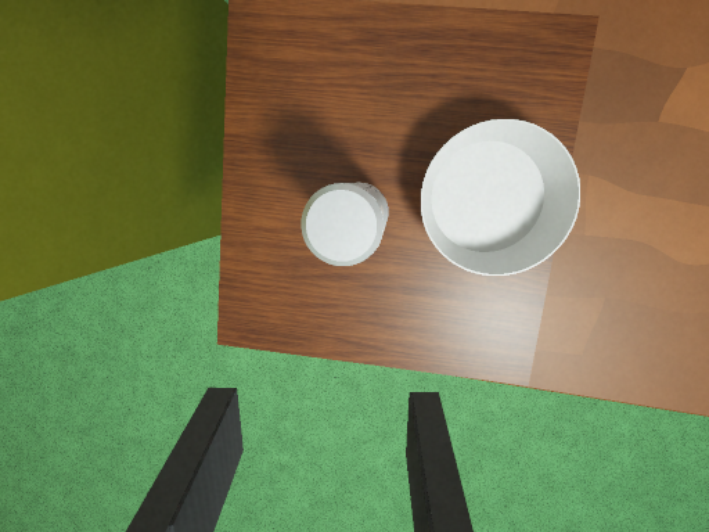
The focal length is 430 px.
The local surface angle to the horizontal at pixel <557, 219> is 77 degrees.
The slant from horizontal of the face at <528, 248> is 77 degrees.
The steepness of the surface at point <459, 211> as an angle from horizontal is 0 degrees.
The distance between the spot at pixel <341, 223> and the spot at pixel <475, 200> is 17 centimetres.
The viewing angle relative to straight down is 12 degrees.
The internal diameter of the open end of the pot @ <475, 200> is 12 centimetres.
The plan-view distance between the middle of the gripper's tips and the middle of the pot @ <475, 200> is 11 centimetres.
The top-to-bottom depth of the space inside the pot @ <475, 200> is 5 centimetres.
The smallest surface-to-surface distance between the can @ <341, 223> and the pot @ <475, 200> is 3 centimetres.
